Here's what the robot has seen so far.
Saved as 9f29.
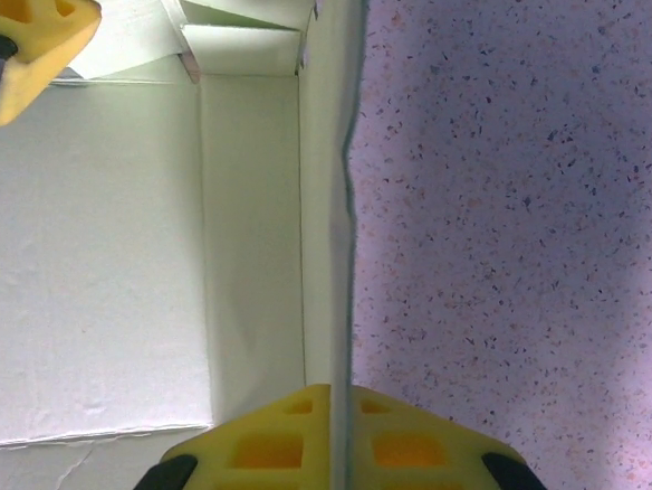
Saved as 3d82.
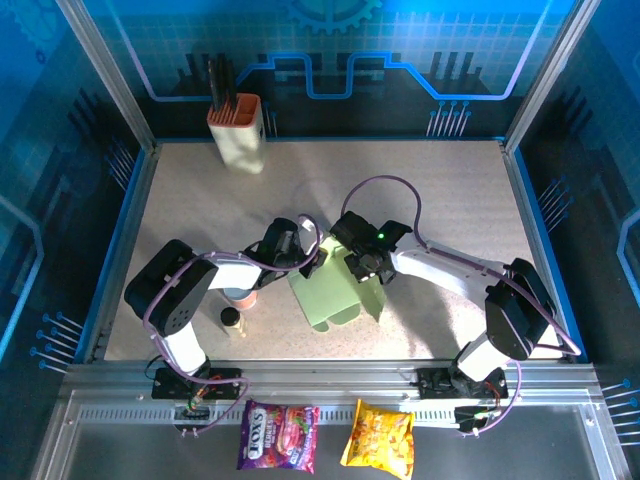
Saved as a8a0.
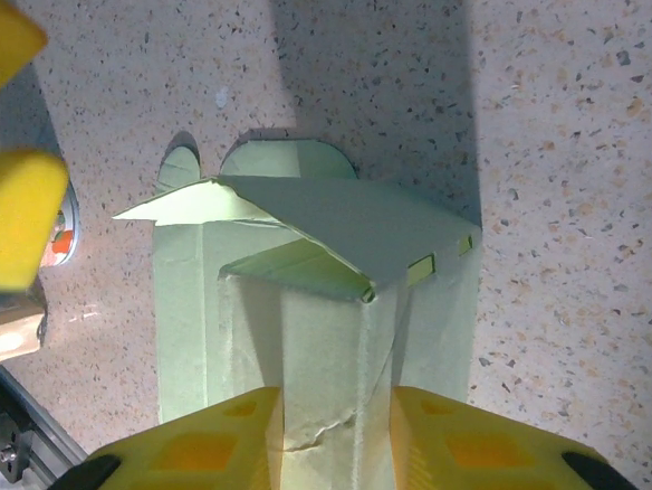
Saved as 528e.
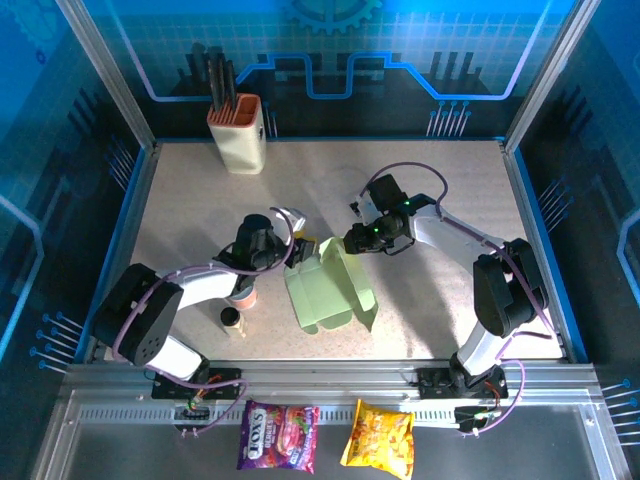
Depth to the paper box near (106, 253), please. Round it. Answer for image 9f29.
17 centimetres

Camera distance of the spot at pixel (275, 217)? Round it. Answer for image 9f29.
18 centimetres

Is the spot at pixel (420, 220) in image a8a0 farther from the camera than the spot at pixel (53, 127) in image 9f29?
no

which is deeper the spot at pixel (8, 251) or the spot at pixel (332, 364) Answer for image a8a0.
the spot at pixel (8, 251)

